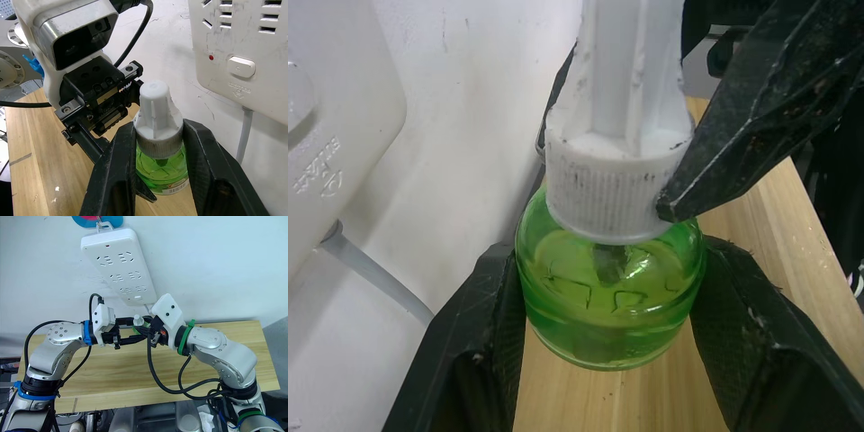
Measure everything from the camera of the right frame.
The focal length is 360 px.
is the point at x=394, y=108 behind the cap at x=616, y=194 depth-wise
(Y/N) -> Y
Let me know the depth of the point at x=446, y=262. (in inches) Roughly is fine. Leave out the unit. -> 9
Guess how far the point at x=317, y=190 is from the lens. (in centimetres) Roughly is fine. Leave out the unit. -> 9
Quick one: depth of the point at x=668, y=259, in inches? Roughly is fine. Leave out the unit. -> 3
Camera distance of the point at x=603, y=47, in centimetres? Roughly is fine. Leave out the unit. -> 5
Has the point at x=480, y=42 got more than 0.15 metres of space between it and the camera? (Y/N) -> Y
